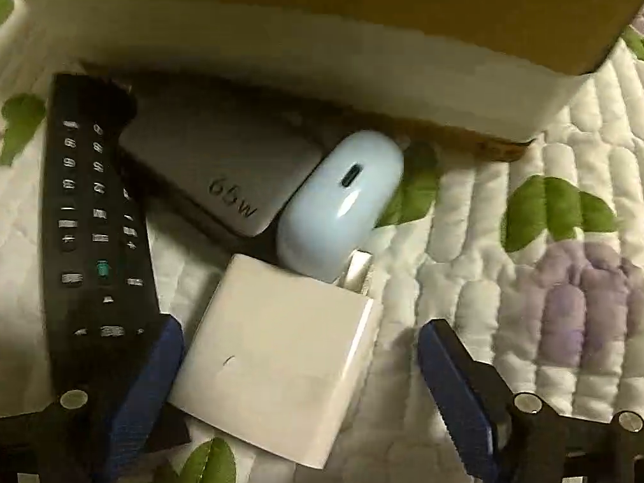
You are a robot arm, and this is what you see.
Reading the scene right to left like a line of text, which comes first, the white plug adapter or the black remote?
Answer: The white plug adapter
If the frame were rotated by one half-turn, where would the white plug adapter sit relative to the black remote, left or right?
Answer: Left
